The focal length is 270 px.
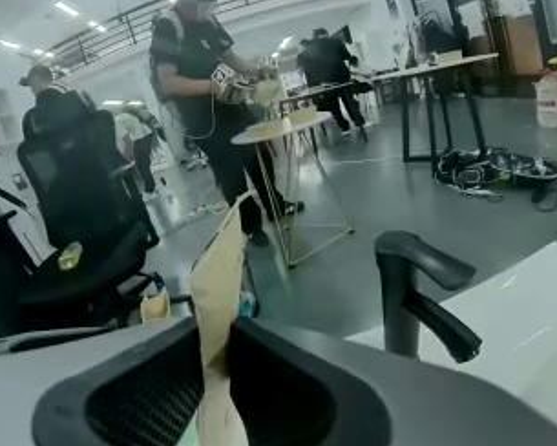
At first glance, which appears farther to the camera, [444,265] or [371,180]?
[371,180]

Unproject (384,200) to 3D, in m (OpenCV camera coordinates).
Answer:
(0.699, -0.138, 1.808)

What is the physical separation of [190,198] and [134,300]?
1.949 m

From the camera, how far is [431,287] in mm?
1067

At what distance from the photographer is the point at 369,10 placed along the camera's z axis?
497.0 centimetres

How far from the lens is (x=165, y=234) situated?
2.203 meters

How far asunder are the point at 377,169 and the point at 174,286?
185.6 centimetres

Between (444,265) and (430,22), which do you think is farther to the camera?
(430,22)

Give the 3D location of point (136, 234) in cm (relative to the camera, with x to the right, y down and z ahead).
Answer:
(-59.1, 6.3, 105.8)

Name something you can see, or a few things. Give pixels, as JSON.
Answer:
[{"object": "flat cardboard pack", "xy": [221, 313]}]

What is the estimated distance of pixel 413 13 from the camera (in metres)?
4.228

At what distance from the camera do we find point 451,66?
60.36 inches

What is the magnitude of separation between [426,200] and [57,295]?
1940 millimetres

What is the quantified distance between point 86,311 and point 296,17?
6.250m

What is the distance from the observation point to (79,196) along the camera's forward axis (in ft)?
3.508

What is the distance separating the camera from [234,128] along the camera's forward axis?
4.463 feet

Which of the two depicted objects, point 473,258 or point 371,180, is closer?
point 473,258

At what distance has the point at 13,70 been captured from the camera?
2.104 meters
